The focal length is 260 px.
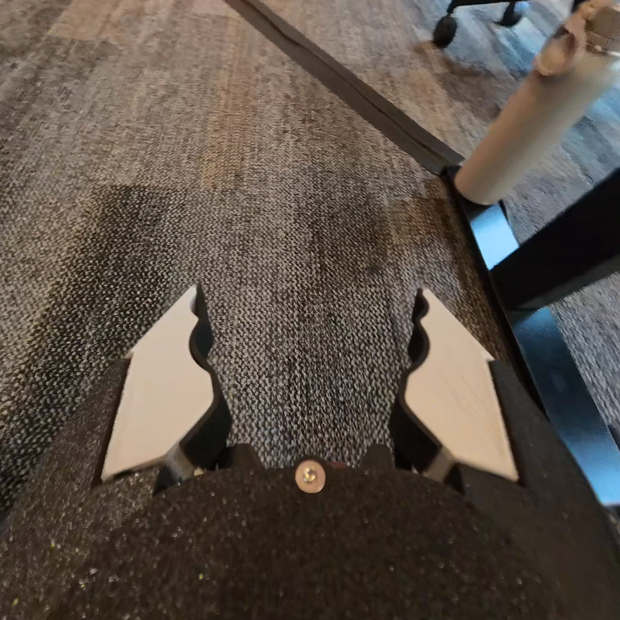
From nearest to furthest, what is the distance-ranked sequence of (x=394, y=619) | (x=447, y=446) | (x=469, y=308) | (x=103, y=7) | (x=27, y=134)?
1. (x=394, y=619)
2. (x=447, y=446)
3. (x=469, y=308)
4. (x=27, y=134)
5. (x=103, y=7)

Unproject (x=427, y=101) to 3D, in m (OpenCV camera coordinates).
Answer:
(0.302, -0.536, 0.669)

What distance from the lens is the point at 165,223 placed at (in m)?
0.43

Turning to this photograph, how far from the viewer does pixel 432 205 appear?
507mm

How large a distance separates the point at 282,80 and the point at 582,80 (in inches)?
23.50

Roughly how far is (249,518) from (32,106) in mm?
853

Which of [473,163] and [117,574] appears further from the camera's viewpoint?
[473,163]

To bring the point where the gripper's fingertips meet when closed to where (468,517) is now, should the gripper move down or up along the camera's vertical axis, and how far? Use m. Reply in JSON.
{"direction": "down", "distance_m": 0.051}

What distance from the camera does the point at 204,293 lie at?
38.4cm

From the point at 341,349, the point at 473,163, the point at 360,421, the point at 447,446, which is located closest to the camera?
the point at 447,446

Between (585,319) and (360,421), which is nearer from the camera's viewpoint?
(360,421)

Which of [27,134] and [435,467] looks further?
[27,134]

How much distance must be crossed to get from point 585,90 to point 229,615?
21.26 inches

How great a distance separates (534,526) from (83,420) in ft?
0.33

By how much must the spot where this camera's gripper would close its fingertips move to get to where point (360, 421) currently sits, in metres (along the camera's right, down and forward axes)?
(0.063, 0.155, 0.175)

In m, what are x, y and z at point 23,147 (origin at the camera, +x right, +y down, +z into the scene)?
(-0.523, -0.297, 0.474)

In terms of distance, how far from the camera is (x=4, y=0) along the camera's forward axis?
0.69 m

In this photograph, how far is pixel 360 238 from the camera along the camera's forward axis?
17.92 inches

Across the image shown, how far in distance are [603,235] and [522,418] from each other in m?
0.35

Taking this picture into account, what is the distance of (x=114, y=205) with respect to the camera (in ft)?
1.44

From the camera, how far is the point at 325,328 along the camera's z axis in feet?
1.24

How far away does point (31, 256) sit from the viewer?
38.5 cm

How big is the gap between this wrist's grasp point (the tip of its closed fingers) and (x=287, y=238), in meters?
0.31

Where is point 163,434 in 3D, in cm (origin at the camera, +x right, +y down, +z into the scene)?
(-3.6, 3.0, 6.3)

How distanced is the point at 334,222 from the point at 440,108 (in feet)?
1.63

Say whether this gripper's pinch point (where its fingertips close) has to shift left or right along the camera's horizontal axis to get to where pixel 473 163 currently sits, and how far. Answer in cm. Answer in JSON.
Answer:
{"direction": "right", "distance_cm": 27.8}

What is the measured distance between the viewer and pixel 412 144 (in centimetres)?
58.4
